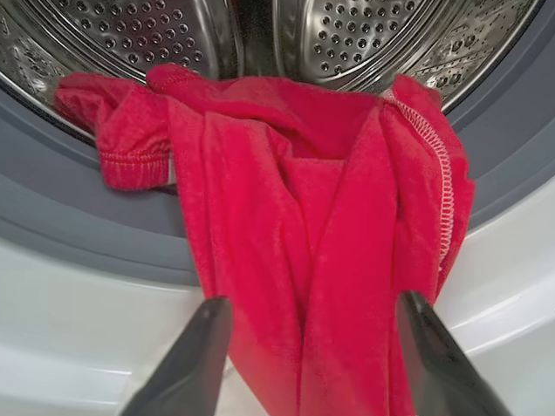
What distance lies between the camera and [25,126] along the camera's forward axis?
0.211m

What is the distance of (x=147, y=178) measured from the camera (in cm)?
20.9

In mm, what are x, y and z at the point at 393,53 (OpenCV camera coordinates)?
(135, -178, 487)

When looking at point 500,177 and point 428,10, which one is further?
point 428,10

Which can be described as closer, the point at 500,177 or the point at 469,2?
the point at 500,177

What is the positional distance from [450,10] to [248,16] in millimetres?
218

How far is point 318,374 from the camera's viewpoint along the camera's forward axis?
5.70 inches

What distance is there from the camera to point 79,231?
182mm

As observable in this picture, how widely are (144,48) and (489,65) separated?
373mm

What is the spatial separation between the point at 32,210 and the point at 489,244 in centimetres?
20.7

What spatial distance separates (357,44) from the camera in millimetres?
488

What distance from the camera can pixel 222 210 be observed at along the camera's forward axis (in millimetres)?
171

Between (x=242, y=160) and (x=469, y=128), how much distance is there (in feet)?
0.398

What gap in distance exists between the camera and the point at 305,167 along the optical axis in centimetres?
18.3

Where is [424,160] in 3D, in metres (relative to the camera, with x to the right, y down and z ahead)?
(0.056, -0.018, 0.158)

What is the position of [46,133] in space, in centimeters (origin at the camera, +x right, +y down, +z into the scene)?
(-10.9, -3.5, 21.5)

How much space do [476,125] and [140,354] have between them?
0.696 ft

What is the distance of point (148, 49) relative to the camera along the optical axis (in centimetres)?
48.3

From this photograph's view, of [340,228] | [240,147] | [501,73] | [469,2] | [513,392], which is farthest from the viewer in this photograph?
[469,2]

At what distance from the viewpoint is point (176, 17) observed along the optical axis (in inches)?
18.32

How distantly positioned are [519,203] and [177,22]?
40.0 cm

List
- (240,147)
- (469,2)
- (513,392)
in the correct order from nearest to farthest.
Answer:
(240,147) < (513,392) < (469,2)

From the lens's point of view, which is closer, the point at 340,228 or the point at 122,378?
the point at 340,228
